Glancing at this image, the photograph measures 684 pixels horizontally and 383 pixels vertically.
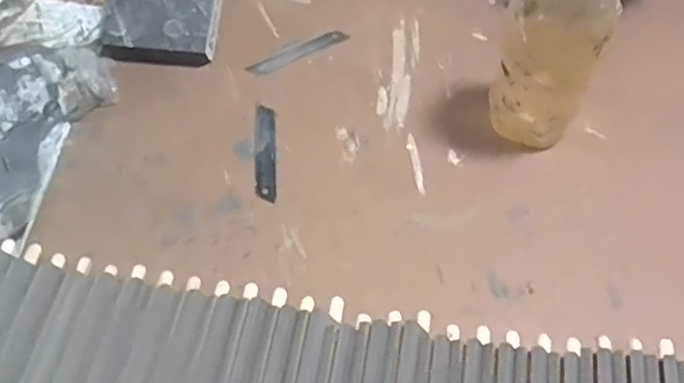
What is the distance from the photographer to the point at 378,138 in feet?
1.878

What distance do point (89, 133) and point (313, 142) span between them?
0.196 m

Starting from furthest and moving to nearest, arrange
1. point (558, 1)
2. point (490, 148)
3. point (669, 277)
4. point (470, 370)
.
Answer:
1. point (490, 148)
2. point (669, 277)
3. point (558, 1)
4. point (470, 370)

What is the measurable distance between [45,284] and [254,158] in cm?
21.2

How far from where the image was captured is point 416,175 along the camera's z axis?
1.804 ft

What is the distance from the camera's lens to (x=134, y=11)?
24.02 inches

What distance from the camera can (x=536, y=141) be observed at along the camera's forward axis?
553 mm

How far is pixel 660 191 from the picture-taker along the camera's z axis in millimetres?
540

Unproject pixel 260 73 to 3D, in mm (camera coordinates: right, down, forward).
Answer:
(-76, -109, 618)

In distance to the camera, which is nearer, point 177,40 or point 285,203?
point 285,203

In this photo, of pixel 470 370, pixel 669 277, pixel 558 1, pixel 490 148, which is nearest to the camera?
pixel 470 370

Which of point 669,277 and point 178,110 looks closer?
point 669,277

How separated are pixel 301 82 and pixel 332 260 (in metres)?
0.187

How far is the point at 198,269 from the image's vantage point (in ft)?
1.662

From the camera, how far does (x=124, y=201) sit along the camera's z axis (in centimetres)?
53.4

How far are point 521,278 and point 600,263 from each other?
64 mm

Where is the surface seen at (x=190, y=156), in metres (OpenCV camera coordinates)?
(-0.128, -0.029, 0.565)

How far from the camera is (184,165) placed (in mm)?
559

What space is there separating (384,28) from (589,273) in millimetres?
300

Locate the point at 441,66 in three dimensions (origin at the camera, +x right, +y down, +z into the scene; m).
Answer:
(0.092, -0.116, 0.614)

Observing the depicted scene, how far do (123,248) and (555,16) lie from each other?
35.6 cm

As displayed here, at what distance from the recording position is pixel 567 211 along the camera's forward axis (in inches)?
20.80

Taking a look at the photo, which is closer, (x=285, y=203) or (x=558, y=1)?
(x=558, y=1)
